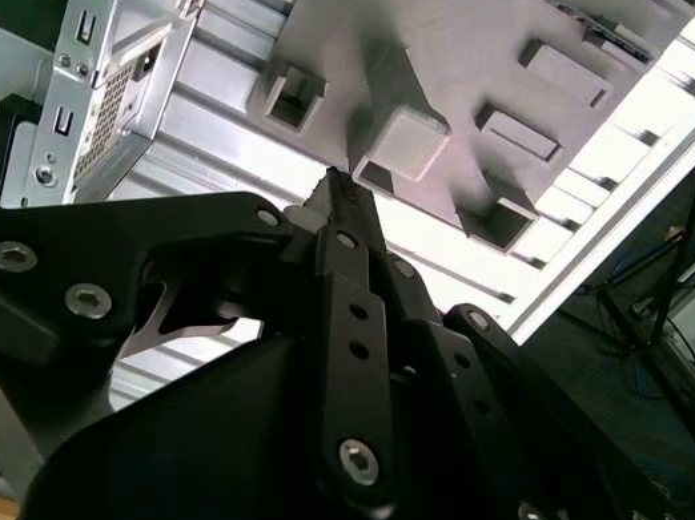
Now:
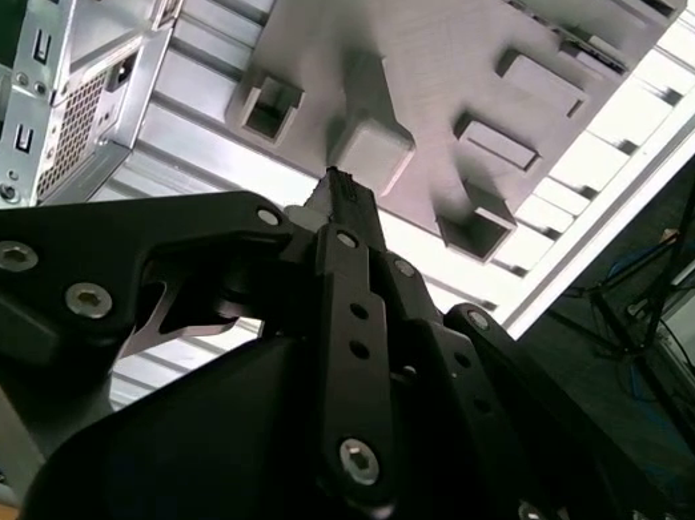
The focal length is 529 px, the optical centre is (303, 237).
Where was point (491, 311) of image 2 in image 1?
[507, 305]
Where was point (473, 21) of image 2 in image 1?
[497, 11]
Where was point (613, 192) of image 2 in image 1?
[633, 183]
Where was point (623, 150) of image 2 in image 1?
[644, 141]
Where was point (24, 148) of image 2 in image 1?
[63, 131]
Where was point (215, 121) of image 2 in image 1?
[236, 112]
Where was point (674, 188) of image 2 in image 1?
[680, 185]
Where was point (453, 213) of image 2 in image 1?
[473, 204]
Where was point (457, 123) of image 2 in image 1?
[479, 113]
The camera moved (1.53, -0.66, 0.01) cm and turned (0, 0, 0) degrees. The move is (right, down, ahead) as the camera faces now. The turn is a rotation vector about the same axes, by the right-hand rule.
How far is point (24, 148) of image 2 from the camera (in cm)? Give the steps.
Match in image 1: (63, 131)
Lens distortion: small
Without the rotation = (63, 131) rotated by (0, 0, 0) degrees = (63, 131)
Shift in x = 63 - 24 = 39 px
Pixels from centre = 63 - 303 = -240 px
Depth = (focal length * move right - pixels from centre * move ahead) / shift = (529 * 1.53 - (-240) * 0.01) / 39 = (809.37 - (-2.4)) / 39 = 811.77 / 39 = 20.8 cm
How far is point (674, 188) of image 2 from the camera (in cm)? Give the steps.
Match in image 1: (680, 185)
Lens distortion: small
Without the rotation = (680, 185) rotated by (0, 0, 0) degrees = (680, 185)
Shift in x = 680 - 674 = 6 px, too small to triangulate
Depth ≈ 122.7 cm
